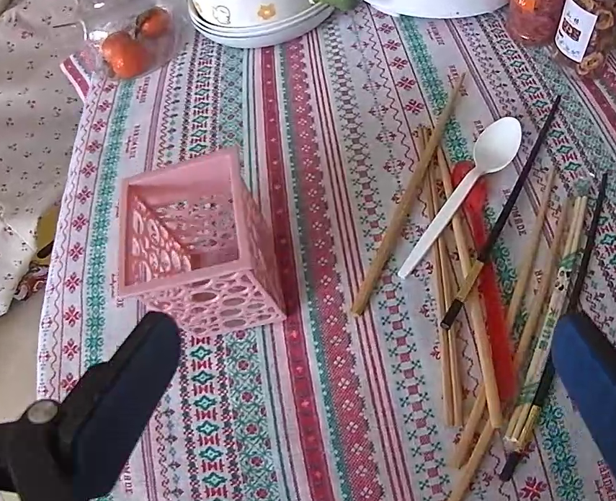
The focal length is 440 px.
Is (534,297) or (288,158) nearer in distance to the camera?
(534,297)

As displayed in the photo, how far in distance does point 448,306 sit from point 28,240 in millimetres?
589

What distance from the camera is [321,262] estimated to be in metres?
0.312

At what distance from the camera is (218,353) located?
29.5cm

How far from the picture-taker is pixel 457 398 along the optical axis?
0.820 ft

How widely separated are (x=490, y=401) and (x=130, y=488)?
245mm

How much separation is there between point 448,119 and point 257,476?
1.014ft

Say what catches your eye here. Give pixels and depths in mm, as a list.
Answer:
- pink perforated holder [199,241]: 313 mm
- white plastic spoon [467,187]: 302 mm
- red spoon [493,313]: 269 mm
- patterned tablecloth [312,457]: 255 mm

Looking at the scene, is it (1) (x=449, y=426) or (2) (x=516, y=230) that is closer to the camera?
(1) (x=449, y=426)

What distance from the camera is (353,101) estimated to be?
1.212 feet

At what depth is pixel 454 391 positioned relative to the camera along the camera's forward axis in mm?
252

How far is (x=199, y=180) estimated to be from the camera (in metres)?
0.254

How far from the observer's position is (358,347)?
28.1cm

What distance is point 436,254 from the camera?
0.295 m

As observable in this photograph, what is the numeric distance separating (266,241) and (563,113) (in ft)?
0.913

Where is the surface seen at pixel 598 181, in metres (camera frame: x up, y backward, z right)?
(0.050, -0.298, 0.232)

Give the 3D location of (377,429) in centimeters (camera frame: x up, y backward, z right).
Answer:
(-11.1, -25.7, 4.0)

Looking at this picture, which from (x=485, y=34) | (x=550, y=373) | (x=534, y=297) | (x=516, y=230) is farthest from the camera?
(x=485, y=34)
